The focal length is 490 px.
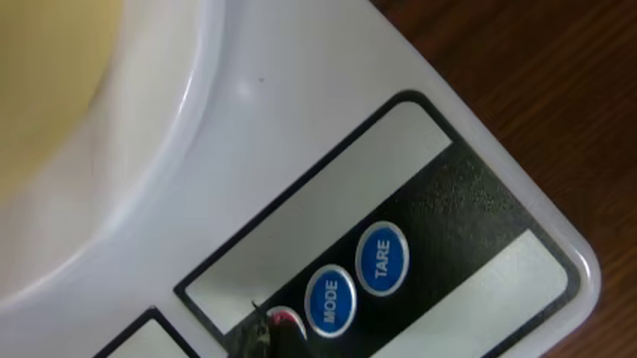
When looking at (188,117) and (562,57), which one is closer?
(188,117)

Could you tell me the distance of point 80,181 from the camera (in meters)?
0.094

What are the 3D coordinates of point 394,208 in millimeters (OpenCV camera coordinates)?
(16, 6, 104)

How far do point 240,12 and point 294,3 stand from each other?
1.2 cm

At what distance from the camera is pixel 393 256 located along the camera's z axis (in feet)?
0.344

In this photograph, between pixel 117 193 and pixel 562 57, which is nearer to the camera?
pixel 117 193

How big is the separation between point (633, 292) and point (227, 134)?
100 millimetres

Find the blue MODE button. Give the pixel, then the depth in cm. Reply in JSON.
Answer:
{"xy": [328, 298], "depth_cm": 10.6}

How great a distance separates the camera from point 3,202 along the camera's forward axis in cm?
9.5

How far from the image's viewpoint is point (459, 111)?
4.10 inches

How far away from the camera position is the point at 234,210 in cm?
10.5

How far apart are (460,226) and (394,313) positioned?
23 mm

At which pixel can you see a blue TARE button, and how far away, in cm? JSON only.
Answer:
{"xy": [384, 258], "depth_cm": 10.5}

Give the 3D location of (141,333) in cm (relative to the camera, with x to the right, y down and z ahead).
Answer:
(-4.0, 3.5, 10.7)

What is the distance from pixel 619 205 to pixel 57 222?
12.6cm

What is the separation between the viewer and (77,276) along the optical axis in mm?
107

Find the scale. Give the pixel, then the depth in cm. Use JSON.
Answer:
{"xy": [296, 99], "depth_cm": 10.5}

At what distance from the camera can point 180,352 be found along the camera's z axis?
0.351 feet

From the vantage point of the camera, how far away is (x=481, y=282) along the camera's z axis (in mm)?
105
